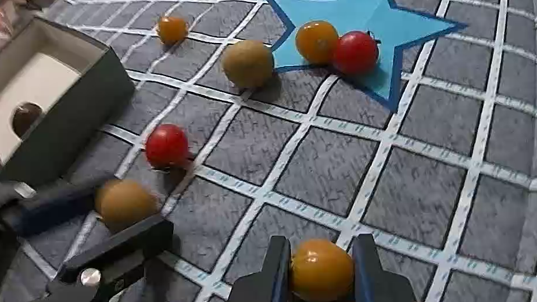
If the gripper is at the image centre, which way, right or left, must it move in the image to reach the tomato located at [355, 50]? Answer: right
Sweeping sideways from the photo's centre, which direction gets you to the blue star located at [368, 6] before you hit the edge, left or right? Answer: right
